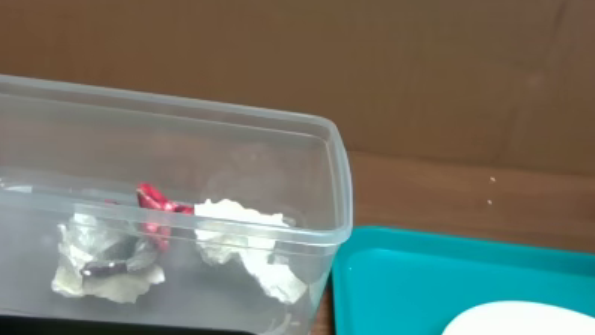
nearest pick (point <498, 219>, point <271, 250>): point <271, 250>
point <398, 326> camera depth: 350 mm
point <398, 326> distance from point <260, 178>: 169 mm
